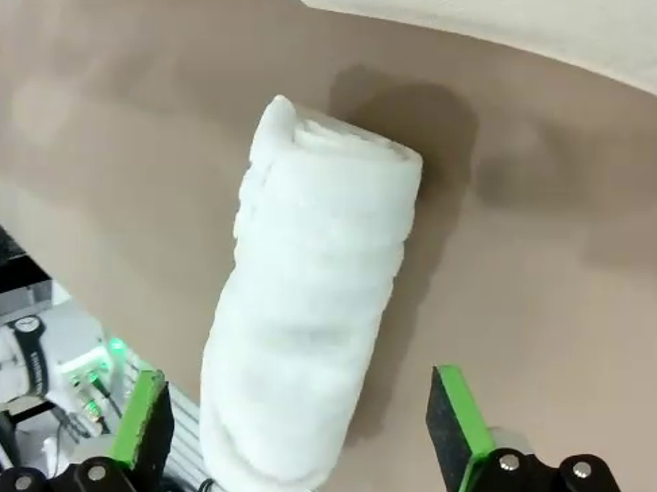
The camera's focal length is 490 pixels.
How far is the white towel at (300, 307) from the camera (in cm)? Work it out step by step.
Physical size ≈ 7.7 cm
Endpoints: (223, 287), (378, 328)
Size in pixels = √((378 − 223)² + (328 − 287)²) = 160 px
Depth = focal length × physical size ÷ size in pixels = 490 × 7.7 ÷ 160 = 23.6 cm
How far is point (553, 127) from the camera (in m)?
0.196
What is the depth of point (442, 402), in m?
0.137
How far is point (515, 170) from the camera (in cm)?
21.0
